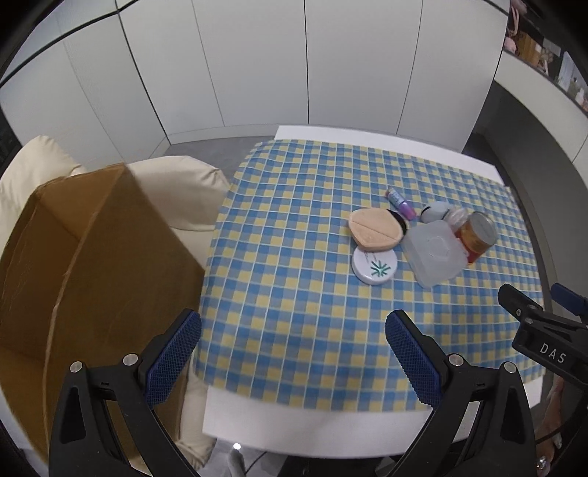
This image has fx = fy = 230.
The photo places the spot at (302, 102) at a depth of 37 inches.
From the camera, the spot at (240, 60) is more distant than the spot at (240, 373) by 21 inches.
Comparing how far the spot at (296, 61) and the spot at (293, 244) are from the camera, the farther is the spot at (296, 61).
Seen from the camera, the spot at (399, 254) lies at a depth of 11 inches.
